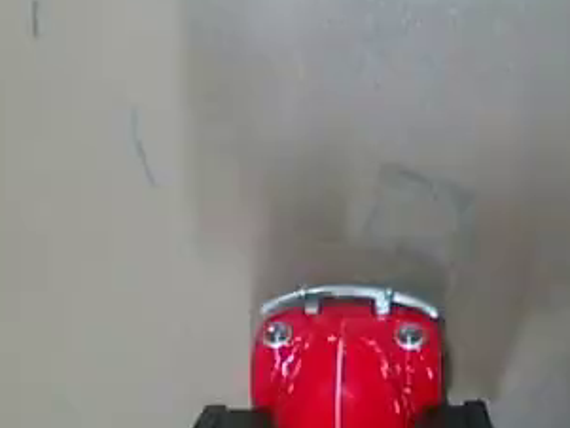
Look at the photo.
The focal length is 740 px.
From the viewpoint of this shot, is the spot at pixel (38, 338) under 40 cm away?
Yes
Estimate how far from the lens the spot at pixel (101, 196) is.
19.5 cm
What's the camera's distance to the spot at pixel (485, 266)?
17.3 cm
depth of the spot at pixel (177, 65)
18.4 cm
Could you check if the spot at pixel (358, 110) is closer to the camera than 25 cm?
Yes
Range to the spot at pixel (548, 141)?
16.5 cm
